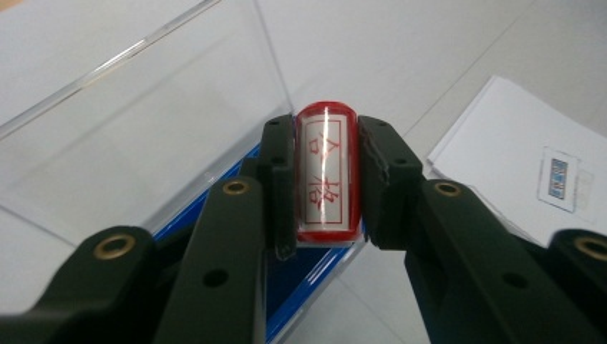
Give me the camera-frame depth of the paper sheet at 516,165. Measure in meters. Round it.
about 0.21 m

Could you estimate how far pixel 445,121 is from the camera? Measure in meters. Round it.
about 0.23 m

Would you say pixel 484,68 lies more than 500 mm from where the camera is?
no

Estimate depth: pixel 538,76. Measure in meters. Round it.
about 0.25 m

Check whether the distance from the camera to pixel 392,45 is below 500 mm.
yes

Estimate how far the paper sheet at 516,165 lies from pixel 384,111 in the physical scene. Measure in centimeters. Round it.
about 10 cm

